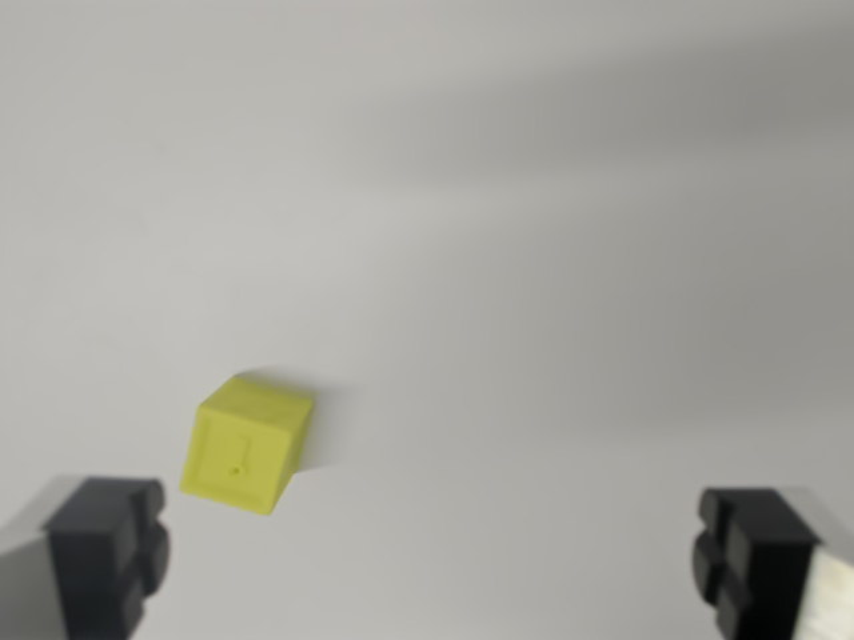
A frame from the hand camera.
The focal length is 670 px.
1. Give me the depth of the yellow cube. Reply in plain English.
Maybe 382 millimetres.
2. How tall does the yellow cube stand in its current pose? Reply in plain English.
It stands 52 millimetres high.
